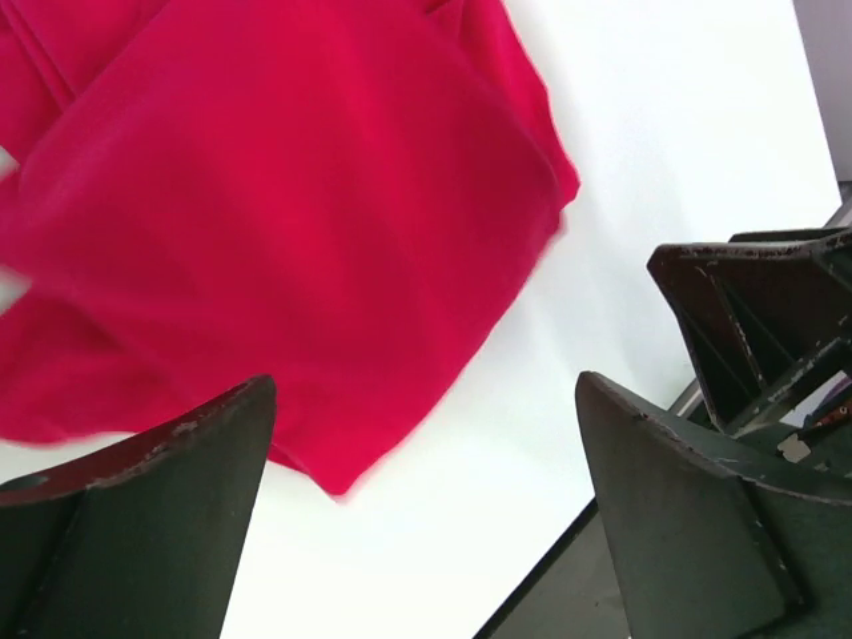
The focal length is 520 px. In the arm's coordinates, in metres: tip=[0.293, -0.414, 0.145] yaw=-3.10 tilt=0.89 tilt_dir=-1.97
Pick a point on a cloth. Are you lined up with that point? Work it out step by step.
Cloth: at (312, 193)
Spot straight below the gripper: (334, 346)
Error right in the image: about -0.007 m
Error up in the image: about 0.062 m
Image right, in the arm's axes = (cos(yaw), sin(yaw)) = (cos(-3.10), sin(-3.10)) = (-0.999, -0.042)
Image up, in the arm's axes = (-sin(yaw), cos(yaw)) = (0.042, -0.999)
Move = error right * image right + error up * image up = -0.007 * (-0.999, -0.042) + 0.062 * (0.042, -0.999) = (0.010, -0.062) m
Goal = tip + move = (0.293, -0.414) + (0.010, -0.062) = (0.303, -0.476) m
Distance to move = sqrt(0.010^2 + (-0.062)^2) = 0.063 m
Lined up (within 0.02 m)? 0.063 >= 0.02, so no
